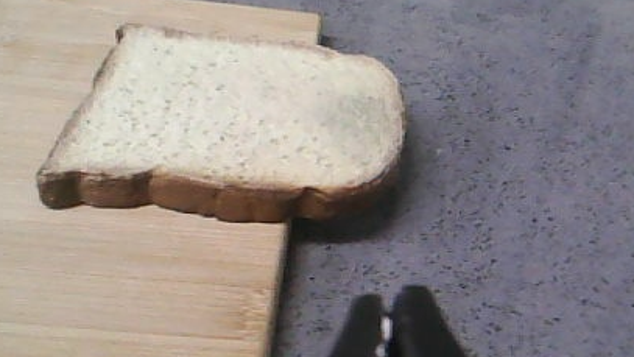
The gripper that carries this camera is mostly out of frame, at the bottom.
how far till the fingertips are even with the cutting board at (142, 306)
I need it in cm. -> 13.2
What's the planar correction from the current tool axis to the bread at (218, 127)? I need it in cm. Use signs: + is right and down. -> -7.4, 3.7
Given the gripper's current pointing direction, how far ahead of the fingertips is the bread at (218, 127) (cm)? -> 20.5
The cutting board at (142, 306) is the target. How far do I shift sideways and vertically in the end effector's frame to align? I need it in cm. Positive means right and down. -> -8.8, 7.8
